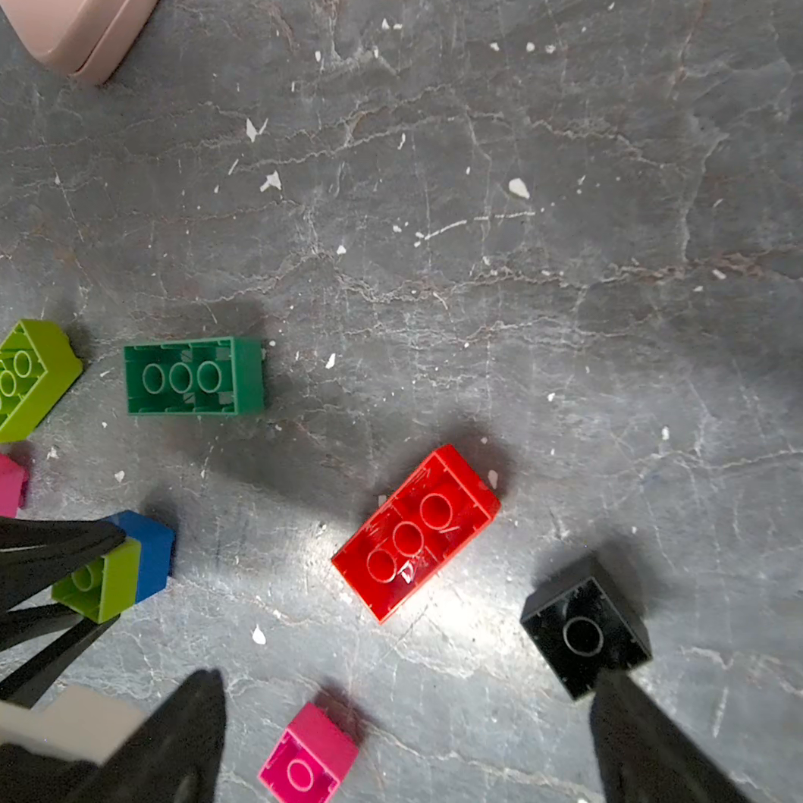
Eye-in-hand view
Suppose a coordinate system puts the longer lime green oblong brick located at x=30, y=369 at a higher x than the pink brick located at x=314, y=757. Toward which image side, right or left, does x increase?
left
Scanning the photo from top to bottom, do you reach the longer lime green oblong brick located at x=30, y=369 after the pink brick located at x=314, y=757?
no
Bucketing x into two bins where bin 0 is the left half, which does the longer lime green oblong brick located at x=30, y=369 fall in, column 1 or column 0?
column 0
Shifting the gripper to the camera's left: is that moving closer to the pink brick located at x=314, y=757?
yes
